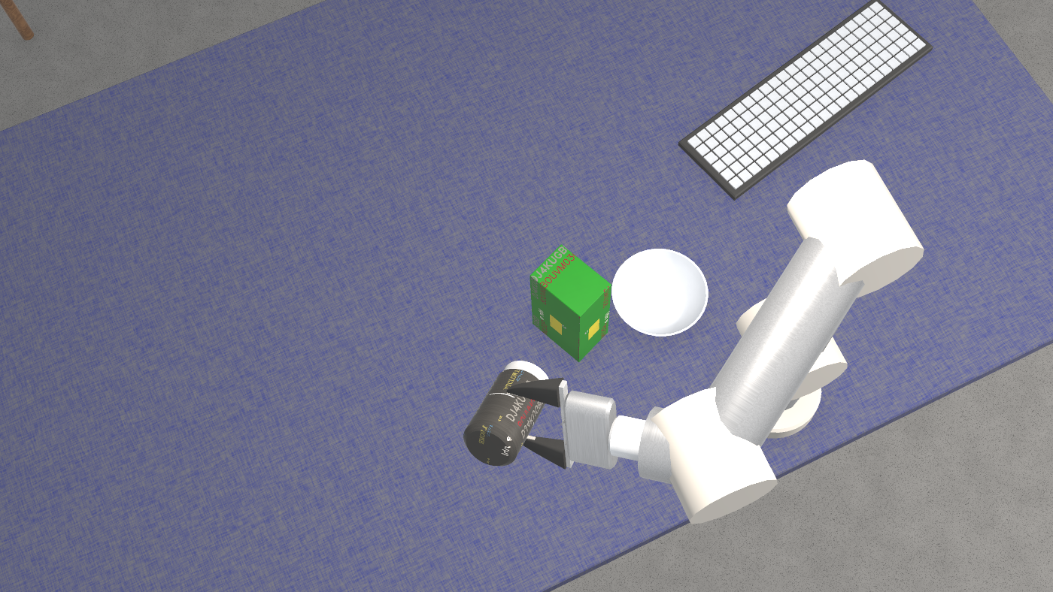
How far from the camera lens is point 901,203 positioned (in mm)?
1962

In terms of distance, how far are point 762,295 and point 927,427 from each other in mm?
785

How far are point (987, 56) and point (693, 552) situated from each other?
3.405 ft

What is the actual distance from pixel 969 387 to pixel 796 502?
429 millimetres

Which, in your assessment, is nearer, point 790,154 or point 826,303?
point 826,303

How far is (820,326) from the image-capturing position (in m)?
1.35

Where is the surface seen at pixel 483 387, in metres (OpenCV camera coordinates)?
(-0.063, 0.133, 1.859)

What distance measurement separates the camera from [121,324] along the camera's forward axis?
1.92m

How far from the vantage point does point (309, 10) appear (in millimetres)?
2142

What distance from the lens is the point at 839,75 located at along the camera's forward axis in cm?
204.0

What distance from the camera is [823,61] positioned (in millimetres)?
2052

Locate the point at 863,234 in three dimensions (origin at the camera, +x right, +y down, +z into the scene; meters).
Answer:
(0.351, -0.064, 1.325)

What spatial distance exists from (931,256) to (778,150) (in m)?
0.28

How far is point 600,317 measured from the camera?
179.9cm

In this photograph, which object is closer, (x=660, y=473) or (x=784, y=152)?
(x=660, y=473)

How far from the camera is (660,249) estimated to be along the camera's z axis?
74.66 inches
